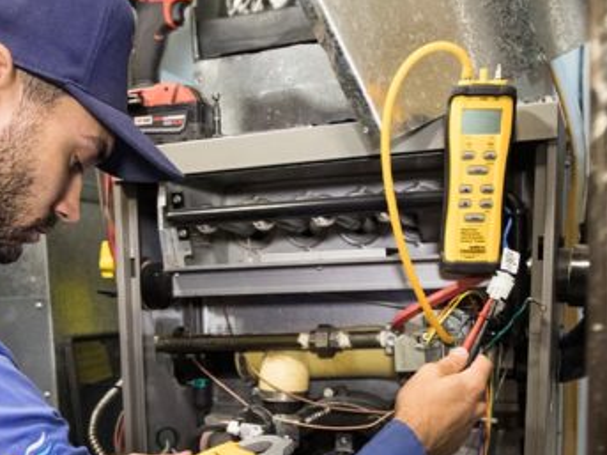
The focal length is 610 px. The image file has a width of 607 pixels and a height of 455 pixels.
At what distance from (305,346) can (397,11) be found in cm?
51

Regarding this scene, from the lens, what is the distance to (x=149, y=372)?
1137 millimetres

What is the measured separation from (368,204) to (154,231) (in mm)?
423

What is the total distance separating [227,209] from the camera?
1001mm

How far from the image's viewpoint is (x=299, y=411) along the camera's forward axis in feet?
3.39

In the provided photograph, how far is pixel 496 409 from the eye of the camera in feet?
3.39

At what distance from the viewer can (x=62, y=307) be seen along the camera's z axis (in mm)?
1434

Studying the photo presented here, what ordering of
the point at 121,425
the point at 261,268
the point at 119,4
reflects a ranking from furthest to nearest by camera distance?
the point at 121,425 → the point at 261,268 → the point at 119,4

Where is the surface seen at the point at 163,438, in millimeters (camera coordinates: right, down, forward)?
(-270, 400, 1144)

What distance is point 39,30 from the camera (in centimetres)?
69

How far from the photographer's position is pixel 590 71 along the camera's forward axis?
0.21 m

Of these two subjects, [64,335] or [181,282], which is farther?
[64,335]

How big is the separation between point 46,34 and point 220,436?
716 millimetres

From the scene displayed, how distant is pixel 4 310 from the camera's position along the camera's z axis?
1.38 meters

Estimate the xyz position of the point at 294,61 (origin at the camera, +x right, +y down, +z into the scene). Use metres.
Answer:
(-0.02, -0.29, 1.09)

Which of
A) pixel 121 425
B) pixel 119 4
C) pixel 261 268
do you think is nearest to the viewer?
pixel 119 4

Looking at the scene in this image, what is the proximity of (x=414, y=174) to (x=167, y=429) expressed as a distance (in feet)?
2.16

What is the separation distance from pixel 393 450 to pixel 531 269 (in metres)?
0.32

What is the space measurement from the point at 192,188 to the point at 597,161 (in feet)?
2.98

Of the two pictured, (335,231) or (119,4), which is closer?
(119,4)

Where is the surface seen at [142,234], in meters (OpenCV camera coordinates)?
(-0.30, 0.01, 1.11)

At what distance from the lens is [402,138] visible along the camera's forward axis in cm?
91
